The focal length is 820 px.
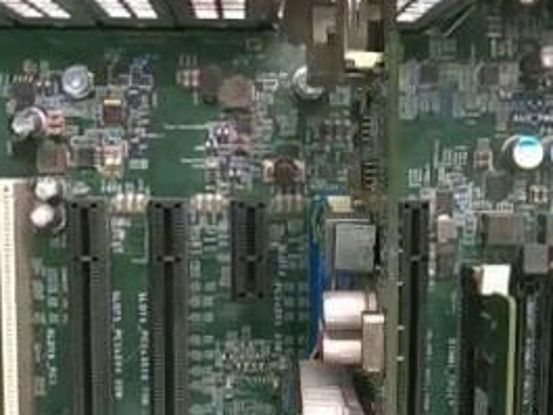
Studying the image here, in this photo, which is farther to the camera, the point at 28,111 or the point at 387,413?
the point at 28,111

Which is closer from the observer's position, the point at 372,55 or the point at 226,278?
the point at 372,55

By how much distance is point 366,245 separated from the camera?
134 mm

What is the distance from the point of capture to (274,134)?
212 mm

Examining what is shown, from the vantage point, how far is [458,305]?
215mm

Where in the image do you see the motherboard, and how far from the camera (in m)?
[228, 199], 0.212 m

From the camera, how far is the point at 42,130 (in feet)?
0.684

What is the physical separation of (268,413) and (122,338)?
0.141 feet

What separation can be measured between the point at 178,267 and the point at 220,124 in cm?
3.8

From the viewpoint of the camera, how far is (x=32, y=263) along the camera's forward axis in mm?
209

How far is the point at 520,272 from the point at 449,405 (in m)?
0.043

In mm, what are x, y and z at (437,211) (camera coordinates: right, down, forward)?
(42, 1, 214)

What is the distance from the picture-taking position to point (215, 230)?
0.212 metres

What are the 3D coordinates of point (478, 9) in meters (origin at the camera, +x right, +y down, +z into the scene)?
(0.052, -0.051, 0.212)

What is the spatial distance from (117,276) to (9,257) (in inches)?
1.08

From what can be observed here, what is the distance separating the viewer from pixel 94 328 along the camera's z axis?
0.691 ft

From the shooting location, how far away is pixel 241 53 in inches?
8.28
